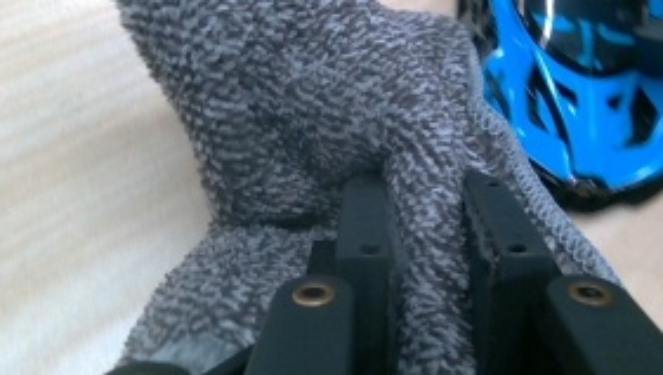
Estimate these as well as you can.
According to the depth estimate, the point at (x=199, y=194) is 0.135 m from the camera.
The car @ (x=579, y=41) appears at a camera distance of 0.137 m.
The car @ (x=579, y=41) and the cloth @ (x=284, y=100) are 0.093 m apart.
